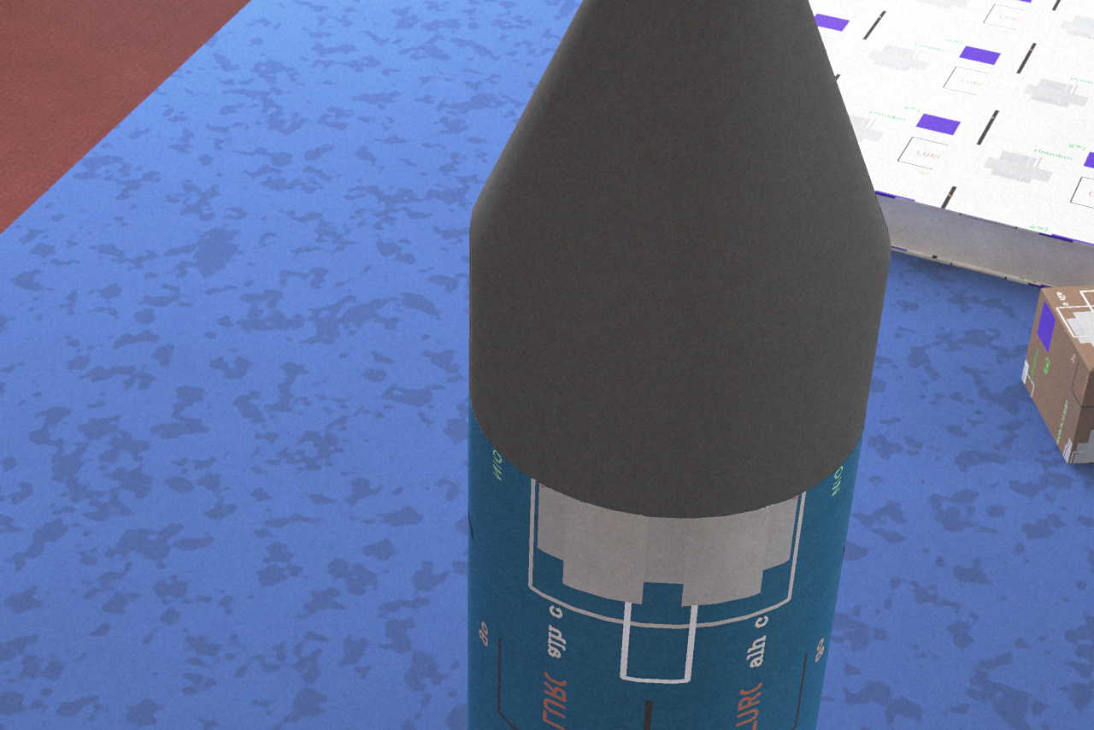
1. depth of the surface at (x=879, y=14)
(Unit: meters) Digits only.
0.789
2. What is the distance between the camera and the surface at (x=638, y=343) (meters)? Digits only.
0.315
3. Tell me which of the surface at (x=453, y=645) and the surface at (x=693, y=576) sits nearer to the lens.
surface at (x=693, y=576)
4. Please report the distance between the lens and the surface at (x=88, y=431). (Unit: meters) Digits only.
0.590
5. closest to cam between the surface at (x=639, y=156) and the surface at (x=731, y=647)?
surface at (x=639, y=156)
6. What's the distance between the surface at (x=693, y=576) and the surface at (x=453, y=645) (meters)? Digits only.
0.187
